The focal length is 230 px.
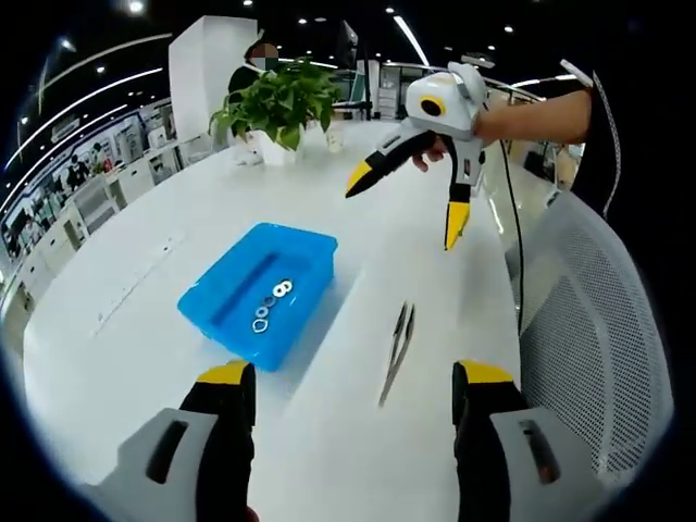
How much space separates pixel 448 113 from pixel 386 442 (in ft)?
1.008

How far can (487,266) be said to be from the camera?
1.017ft

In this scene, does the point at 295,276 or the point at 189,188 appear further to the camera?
the point at 189,188

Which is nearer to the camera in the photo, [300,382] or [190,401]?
[190,401]

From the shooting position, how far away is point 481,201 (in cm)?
48.2

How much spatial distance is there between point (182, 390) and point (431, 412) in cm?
24.9

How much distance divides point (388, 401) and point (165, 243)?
1.578 ft

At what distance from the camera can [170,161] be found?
2.399 meters

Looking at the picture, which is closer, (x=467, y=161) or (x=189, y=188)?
(x=467, y=161)

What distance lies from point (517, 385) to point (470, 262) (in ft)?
0.643

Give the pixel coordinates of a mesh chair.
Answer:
[598,327]

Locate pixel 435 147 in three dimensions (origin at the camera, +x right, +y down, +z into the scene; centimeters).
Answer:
(11.2, -15.5, 26.8)

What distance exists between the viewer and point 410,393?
7.20 inches

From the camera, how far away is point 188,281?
0.925 feet

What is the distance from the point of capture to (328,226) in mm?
383

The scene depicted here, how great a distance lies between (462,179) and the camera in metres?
0.219

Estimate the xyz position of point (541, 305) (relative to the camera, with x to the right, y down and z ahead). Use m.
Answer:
(0.284, 0.064, 0.256)

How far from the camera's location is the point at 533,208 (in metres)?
2.133
